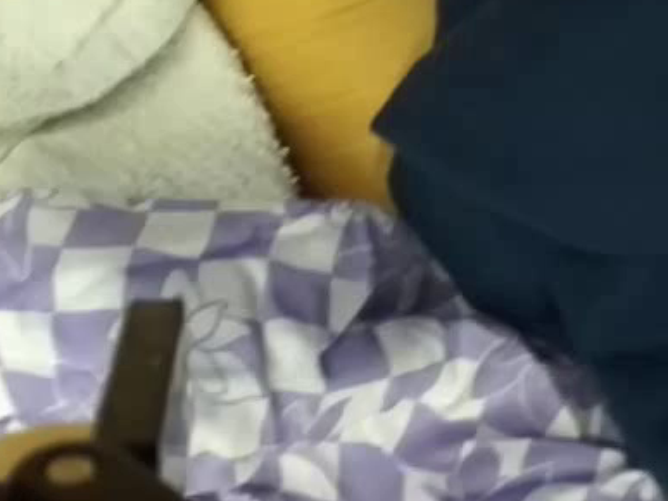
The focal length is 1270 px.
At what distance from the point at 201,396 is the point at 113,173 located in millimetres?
76

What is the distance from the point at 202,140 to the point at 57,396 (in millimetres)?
76

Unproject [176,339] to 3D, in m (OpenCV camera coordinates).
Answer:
(-0.018, 0.010, 0.143)

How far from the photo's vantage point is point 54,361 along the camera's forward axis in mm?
260

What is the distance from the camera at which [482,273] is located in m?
0.273

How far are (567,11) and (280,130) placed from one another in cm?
11.2

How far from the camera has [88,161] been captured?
1.011ft

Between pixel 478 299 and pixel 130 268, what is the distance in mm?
76

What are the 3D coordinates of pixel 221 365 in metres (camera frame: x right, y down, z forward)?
(-0.023, 0.023, 0.254)

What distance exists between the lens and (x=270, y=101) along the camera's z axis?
1.051 feet

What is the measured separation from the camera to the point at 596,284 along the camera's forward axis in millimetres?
264

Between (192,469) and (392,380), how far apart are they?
4.5 cm

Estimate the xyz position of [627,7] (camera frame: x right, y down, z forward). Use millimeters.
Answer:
(51, -43, 222)

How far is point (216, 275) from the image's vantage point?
10.20 inches

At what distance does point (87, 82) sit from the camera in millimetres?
302

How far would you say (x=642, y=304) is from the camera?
26.3 cm

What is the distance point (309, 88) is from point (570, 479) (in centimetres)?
11.6

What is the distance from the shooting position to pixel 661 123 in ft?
0.749
